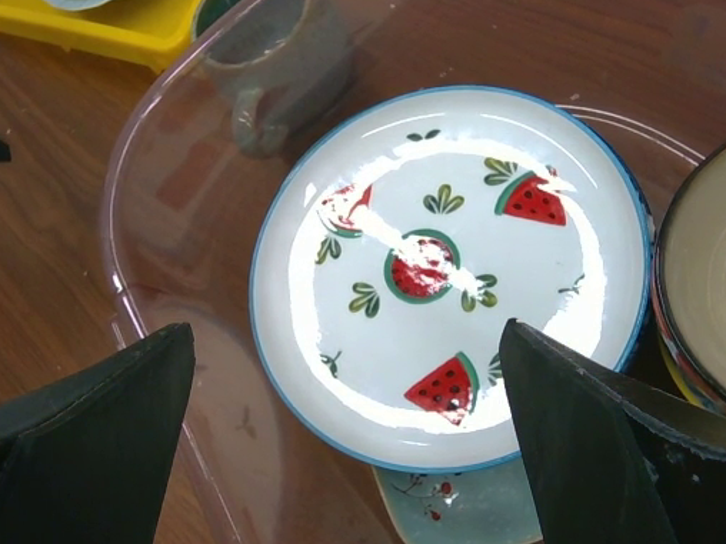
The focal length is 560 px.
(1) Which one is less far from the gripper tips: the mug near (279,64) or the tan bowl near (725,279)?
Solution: the tan bowl
